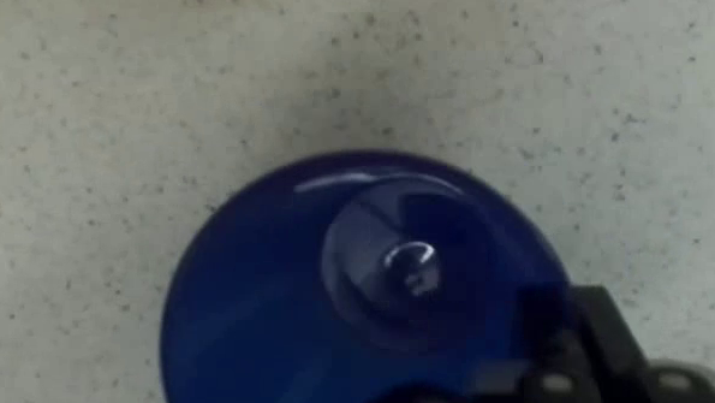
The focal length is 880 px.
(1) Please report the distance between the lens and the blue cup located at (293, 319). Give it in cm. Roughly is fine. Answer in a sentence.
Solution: That's 17 cm.
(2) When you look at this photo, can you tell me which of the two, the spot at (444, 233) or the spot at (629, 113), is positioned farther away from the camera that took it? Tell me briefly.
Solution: The spot at (629, 113), I'd say.
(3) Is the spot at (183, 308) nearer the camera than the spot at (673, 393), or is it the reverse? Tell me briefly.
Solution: the spot at (673, 393)
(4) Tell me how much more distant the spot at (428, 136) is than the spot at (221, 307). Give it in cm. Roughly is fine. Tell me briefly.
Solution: by 5 cm
